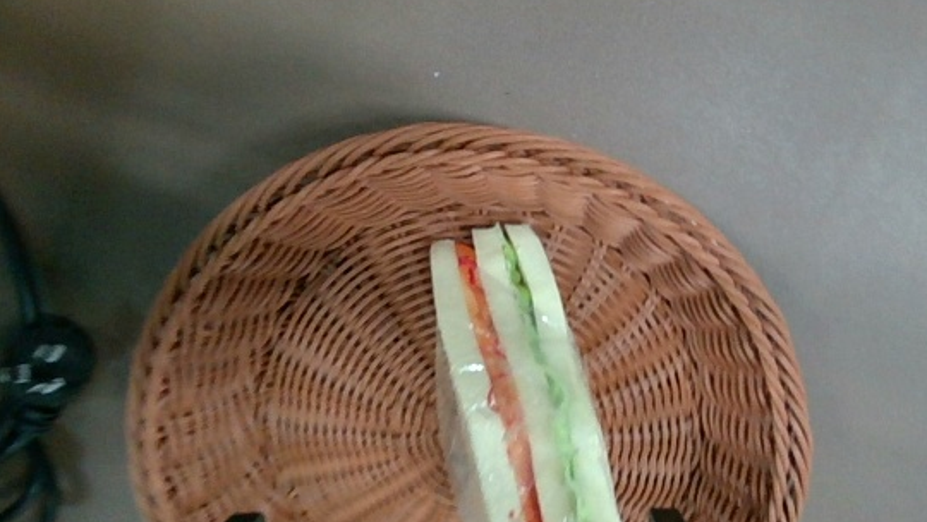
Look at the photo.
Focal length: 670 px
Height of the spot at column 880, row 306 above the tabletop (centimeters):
0
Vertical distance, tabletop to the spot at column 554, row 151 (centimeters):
5
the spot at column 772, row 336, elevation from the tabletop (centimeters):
5
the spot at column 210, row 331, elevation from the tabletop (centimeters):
4
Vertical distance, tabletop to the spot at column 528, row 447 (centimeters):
10
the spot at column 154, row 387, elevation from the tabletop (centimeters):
5
